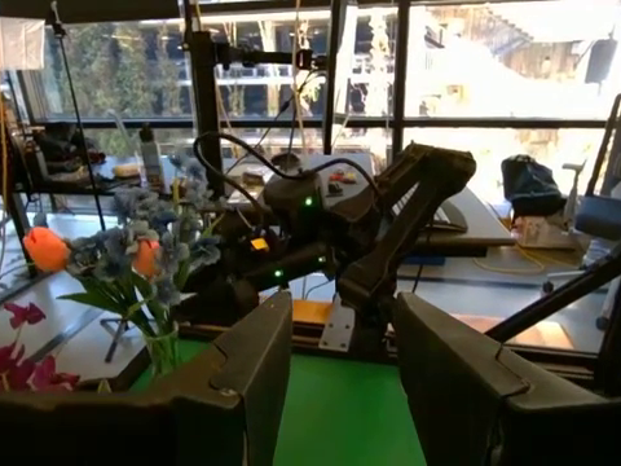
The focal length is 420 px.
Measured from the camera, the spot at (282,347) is 3 inches away.
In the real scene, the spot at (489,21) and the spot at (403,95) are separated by 29 inches, point to point.
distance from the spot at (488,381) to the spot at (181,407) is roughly 2 inches
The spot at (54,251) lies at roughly 16 inches from the camera.
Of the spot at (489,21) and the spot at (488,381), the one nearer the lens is the spot at (488,381).
